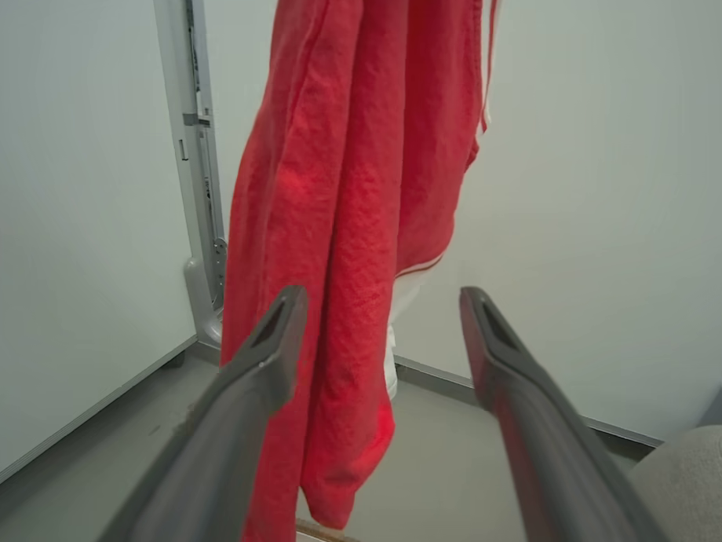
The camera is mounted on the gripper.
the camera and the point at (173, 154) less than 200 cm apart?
Yes.
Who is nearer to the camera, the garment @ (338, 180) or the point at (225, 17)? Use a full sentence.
Comparing the garment @ (338, 180) with the point at (225, 17), the nearer to the camera is the garment @ (338, 180).
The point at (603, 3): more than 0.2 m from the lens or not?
Yes.
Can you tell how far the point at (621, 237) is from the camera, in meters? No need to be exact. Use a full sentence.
Seen from the camera, the point at (621, 237) lies at a depth of 0.54 m.
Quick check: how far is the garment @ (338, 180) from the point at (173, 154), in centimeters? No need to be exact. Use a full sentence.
A straight line from the garment @ (338, 180) to the point at (173, 154) would be 62 cm long.
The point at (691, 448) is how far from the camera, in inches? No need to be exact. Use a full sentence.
The point at (691, 448) appears at a camera distance of 14 in.
